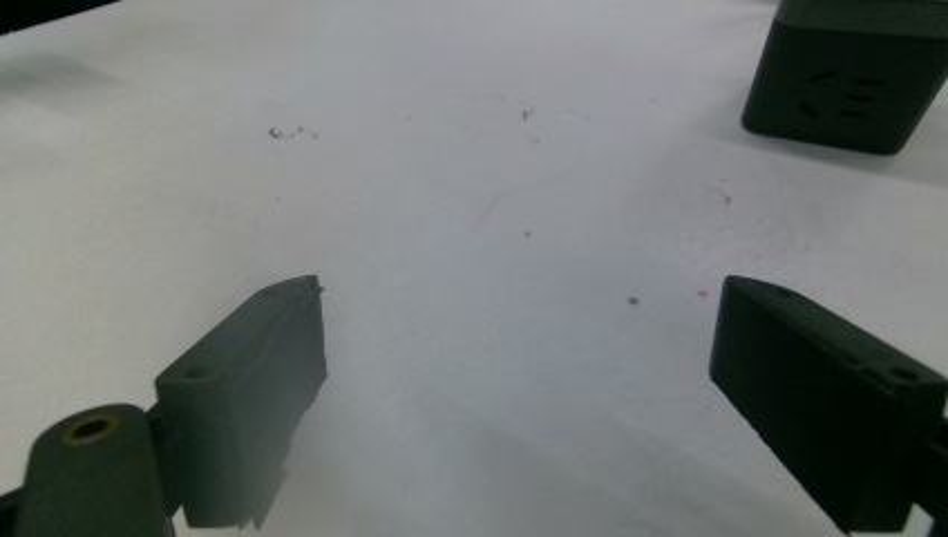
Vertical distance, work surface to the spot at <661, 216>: 0 mm.
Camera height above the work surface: 121 mm.
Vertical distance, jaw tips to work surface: 36 mm.
